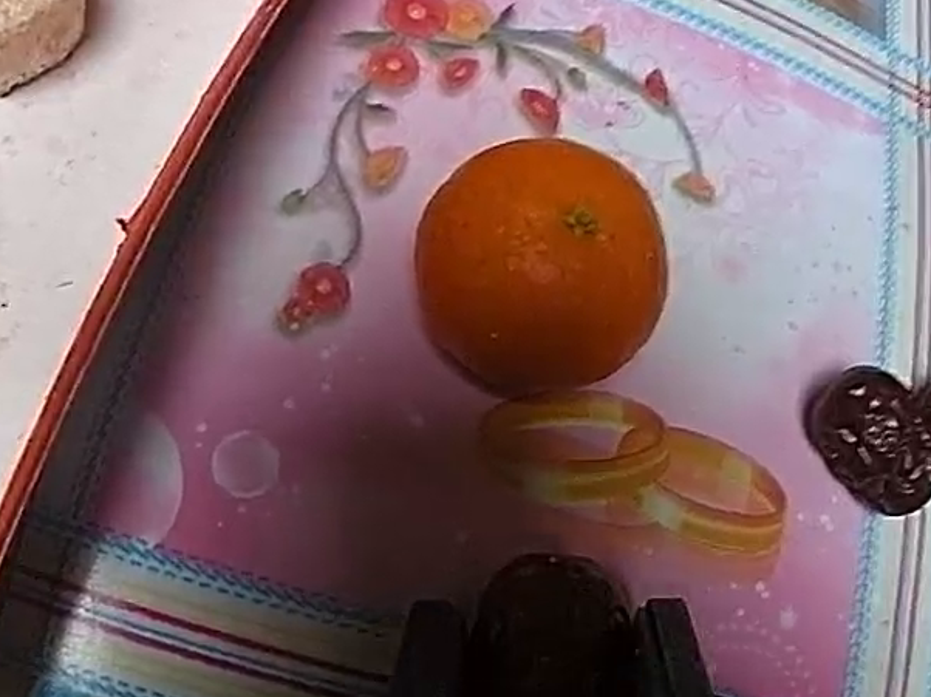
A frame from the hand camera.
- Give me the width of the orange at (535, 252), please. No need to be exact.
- About 35 mm.
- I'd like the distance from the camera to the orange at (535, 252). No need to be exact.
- About 125 mm.
